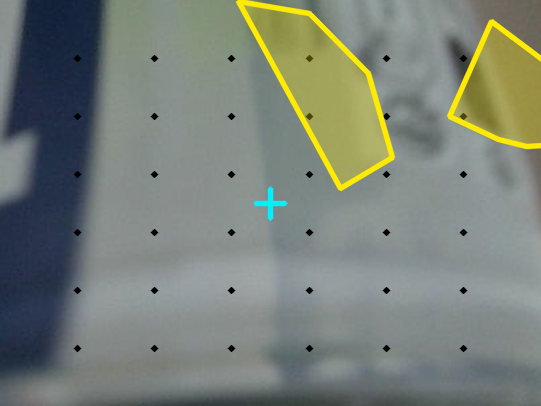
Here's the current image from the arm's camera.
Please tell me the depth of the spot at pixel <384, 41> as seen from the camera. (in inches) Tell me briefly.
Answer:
It's about 8.4 inches away.
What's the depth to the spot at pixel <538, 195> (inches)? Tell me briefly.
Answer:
Roughly 18.1 inches.
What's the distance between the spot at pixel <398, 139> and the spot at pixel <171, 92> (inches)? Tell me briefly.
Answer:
About 3.2 inches apart.
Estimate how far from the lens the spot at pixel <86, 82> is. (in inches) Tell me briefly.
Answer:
About 7.7 inches from the camera.
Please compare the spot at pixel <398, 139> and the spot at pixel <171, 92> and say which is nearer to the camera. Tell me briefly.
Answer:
The spot at pixel <171, 92> sits closer.
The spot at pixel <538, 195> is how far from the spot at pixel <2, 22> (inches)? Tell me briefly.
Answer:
That's roughly 15.3 inches.
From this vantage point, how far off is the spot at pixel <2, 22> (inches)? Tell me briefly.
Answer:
The camera is 7.8 inches from the spot at pixel <2, 22>.
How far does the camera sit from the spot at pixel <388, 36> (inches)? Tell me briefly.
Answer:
That's 8.4 inches.
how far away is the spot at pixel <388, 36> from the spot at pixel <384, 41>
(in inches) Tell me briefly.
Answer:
roughly 0.1 inches
